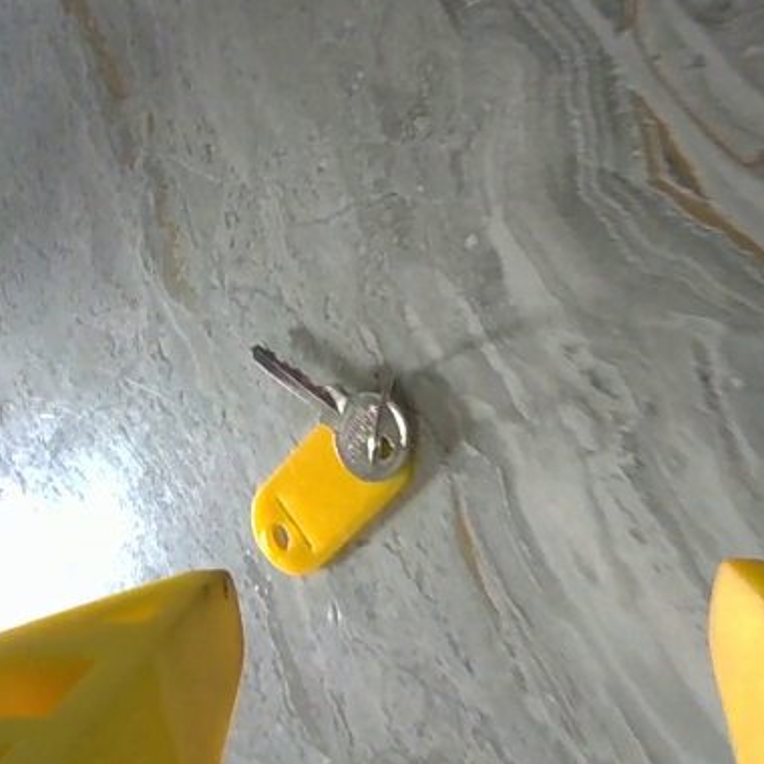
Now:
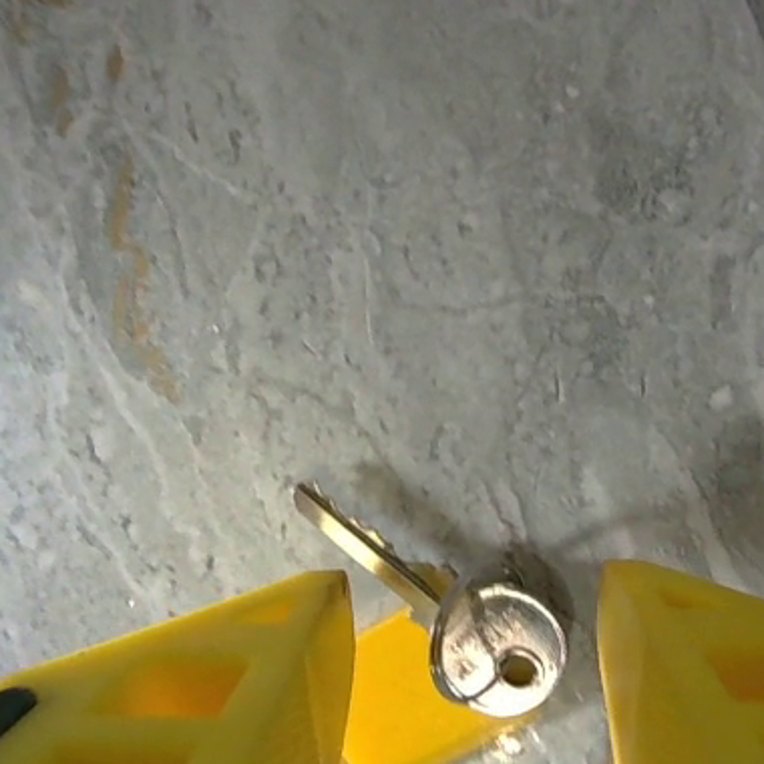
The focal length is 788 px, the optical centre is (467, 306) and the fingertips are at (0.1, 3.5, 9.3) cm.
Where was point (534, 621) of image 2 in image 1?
[389, 413]
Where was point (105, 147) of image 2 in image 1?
[151, 170]
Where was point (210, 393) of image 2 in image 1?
[213, 302]
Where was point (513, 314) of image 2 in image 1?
[353, 215]
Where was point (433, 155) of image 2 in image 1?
[299, 131]
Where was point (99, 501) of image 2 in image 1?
[167, 384]
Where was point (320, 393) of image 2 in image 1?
[265, 289]
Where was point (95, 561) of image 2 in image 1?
[168, 425]
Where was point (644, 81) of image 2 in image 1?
[394, 58]
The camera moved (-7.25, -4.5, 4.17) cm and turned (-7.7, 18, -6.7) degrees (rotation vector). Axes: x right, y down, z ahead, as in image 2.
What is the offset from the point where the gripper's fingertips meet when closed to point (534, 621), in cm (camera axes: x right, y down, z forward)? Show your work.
In image 1: (389, 413)
Lens distortion: small
Without the rotation = (389, 413) rotated by (7.7, -18, 6.7) degrees = (117, 285)
Parallax in x = 117 − 534 = -417 px
Pixels from centre = 117 − 467 = -350 px
Depth = (focal length × move right − pixels from centre × move ahead) / parallax = (788 × (-7.25) − (-350) × 4.17) / (-417) = (-5713 − (-1459.5)) / (-417) = -4253.5 / (-417) = 10.2 cm
Right of the camera = (x − centre x) × depth / focal length = (534 − 467) × 10.2 / 788 = 0.9 cm
Down from the camera = (y − centre y) × depth / focal length = (621 − 306) × 10.2 / 788 = 4.1 cm
From the fingertips = (right, down, depth) − fingertips = (0.9, 4.1, 10.2) − (0.1, 3.5, 9.3) = (0.8, 0.6, 0.9) cm
If I closed now, would that point be between the fingertips? maybe
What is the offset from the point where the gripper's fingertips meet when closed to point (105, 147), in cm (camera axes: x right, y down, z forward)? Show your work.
In image 1: (151, 170)
Lens distortion: small
Without the rotation = (151, 170) rotated by (7.7, -18, 6.7) degrees = (-181, -47)
Parallax in x = -181 − 105 = -286 px
Pixels from centre = -181 − 467 = -648 px
Depth = (focal length × move right − pixels from centre × move ahead) / parallax = (788 × (-7.25) − (-648) × 4.17) / (-286) = (-5713 − (-2702.16)) / (-286) = -3010.84 / (-286) = 10.5 cm
Right of the camera = (x − centre x) × depth / focal length = (105 − 467) × 10.5 / 788 = -4.8 cm
Down from the camera = (y − centre y) × depth / focal length = (147 − 306) × 10.5 / 788 = -2.1 cm
From the fingertips = (right, down, depth) − fingertips = (-4.8, -2.1, 10.5) − (0.1, 3.5, 9.3) = (-4.9, -5.6, 1.2) cm
If I closed now, would that point be between the fingertips? no
